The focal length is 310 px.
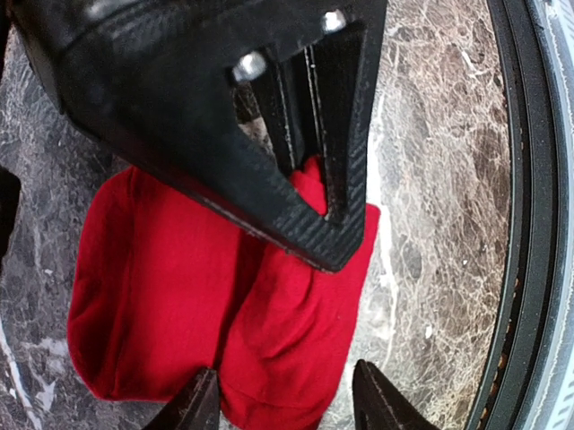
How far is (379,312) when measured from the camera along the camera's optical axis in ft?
0.36

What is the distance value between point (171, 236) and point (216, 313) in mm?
29

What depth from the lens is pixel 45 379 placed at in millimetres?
93

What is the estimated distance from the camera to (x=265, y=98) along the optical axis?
7.8 cm

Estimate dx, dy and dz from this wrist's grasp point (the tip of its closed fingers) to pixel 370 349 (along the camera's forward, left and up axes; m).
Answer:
(0.019, -0.034, -0.001)

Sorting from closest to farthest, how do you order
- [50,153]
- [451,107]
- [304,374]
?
[304,374], [50,153], [451,107]

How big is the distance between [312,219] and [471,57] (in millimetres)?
135

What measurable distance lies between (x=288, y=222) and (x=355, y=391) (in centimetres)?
6.4

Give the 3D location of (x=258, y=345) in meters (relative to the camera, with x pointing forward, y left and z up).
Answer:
(0.082, 0.006, -0.036)

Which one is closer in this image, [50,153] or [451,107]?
[50,153]

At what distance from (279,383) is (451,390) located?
0.311 feet

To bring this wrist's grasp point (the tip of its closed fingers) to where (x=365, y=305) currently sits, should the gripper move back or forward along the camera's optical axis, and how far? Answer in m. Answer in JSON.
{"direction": "forward", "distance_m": 0.020}

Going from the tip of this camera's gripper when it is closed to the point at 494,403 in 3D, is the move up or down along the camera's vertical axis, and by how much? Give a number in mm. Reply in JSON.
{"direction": "down", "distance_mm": 50}

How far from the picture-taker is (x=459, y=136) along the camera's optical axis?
11.9 centimetres

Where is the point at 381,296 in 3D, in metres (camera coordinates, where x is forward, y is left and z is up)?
(0.111, -0.039, -0.030)

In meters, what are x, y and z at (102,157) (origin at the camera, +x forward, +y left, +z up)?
(0.101, 0.066, 0.022)

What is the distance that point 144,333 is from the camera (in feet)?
0.28

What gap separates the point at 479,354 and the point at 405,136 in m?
0.11

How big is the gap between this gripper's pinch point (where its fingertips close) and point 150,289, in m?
0.05

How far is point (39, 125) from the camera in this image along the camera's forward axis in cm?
9.8

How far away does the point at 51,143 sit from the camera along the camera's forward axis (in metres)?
0.10

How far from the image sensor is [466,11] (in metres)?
0.13

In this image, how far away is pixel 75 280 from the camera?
0.291 ft

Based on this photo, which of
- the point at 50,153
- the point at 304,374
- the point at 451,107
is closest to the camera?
the point at 304,374

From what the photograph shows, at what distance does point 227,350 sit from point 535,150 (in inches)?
7.02

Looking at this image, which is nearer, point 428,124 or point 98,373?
point 98,373

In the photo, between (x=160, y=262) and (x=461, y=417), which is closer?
(x=160, y=262)
